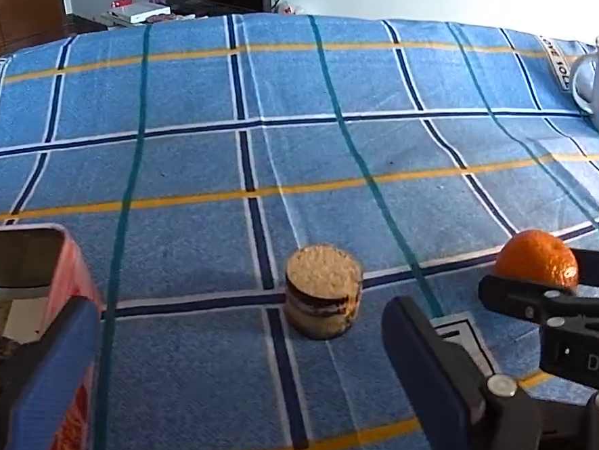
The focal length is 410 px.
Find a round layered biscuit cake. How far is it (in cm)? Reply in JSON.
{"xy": [323, 278], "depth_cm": 16.5}
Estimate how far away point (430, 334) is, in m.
0.085
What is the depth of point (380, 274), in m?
0.198
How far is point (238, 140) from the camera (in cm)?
30.2
